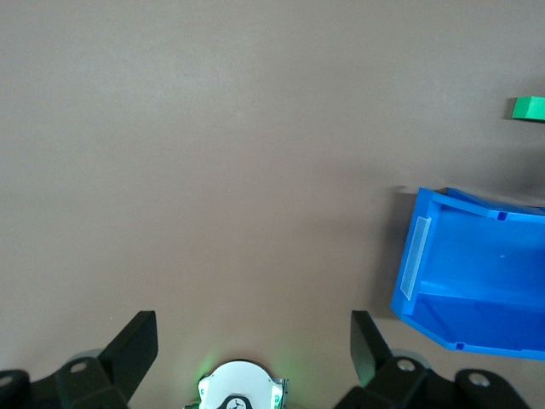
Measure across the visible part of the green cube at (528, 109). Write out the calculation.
Real size ≈ 3.8 cm
Endpoints: (528, 96), (528, 119)
Apparent size = 119 − 96 = 23 px
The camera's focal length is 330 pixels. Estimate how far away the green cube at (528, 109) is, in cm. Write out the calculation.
Distance from the camera = focal length × real size / apparent size = 330 × 3.8 / 23 = 54.5 cm
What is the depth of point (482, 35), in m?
0.544
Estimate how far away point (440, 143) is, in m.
0.595
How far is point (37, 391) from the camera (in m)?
0.102
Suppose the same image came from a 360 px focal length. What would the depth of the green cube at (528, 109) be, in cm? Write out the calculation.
Distance from the camera = focal length × real size / apparent size = 360 × 3.8 / 23 = 59.5 cm
